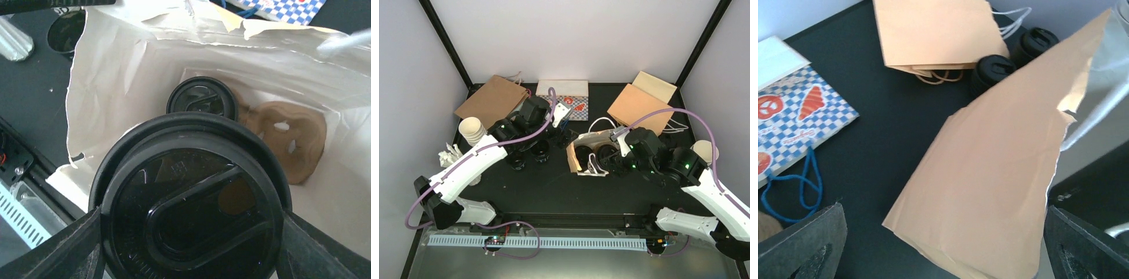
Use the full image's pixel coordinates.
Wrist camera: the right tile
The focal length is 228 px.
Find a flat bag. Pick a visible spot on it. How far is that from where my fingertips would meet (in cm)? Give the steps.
Where the fingertips would meet: at (945, 219), depth ≈ 9.6 cm
Flat bag: at (932, 29), depth ≈ 47.8 cm
Forward = object depth - fingertip depth = 47.8 - 9.6 = 38.2 cm
Right of the fingertips ≈ -2.6 cm
Down from the fingertips ≈ -26.8 cm
Straight-line distance = √(forward² + right² + down²) = √(38.2² + (-2.6)² + (-26.8)²) = 46.7 cm
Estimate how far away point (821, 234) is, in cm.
7.7
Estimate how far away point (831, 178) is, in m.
0.37
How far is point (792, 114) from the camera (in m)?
0.40
